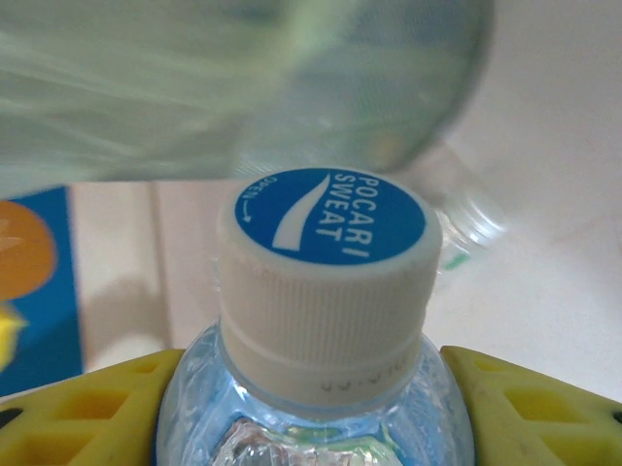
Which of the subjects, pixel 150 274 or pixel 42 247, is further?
pixel 150 274

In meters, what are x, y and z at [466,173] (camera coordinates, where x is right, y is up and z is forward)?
(0.119, 0.045, 0.286)

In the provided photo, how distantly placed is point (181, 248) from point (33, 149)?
0.539 meters

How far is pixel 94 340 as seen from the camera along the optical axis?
67.2 centimetres

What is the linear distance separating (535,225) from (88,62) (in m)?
0.263

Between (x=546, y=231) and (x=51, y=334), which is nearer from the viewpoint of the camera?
(x=546, y=231)

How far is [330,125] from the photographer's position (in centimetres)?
21.5

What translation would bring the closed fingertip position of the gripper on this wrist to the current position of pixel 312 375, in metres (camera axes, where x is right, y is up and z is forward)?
(-0.001, 0.014, -0.041)

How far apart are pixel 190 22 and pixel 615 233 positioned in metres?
0.251

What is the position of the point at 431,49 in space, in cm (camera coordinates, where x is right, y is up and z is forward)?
(7.2, 10.8, 22.3)

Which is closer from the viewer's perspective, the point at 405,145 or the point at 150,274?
the point at 405,145

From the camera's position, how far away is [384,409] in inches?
2.36

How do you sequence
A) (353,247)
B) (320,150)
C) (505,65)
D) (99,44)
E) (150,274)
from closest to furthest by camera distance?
(353,247) → (99,44) → (320,150) → (505,65) → (150,274)

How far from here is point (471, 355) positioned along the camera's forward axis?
0.289 ft

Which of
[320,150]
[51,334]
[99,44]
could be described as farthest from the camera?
[51,334]

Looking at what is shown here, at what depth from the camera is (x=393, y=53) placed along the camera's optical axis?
0.201 meters

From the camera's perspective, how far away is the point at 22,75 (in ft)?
0.324

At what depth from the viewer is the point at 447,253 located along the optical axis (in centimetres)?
30.1

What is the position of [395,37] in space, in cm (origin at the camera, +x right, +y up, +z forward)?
(4.4, 10.1, 19.6)

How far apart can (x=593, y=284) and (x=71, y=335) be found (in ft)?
2.396

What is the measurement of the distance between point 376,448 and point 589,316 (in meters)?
0.241

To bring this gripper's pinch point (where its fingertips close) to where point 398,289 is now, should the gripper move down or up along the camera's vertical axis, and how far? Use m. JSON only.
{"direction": "up", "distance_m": 0.026}

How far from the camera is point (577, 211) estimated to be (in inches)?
9.29

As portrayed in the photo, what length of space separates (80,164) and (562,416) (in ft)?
0.561

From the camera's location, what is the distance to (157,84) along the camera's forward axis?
11.8cm

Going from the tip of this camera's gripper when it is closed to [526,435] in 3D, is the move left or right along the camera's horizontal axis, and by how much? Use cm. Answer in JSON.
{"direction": "right", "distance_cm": 3.3}

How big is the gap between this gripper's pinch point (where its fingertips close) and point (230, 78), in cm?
10.0
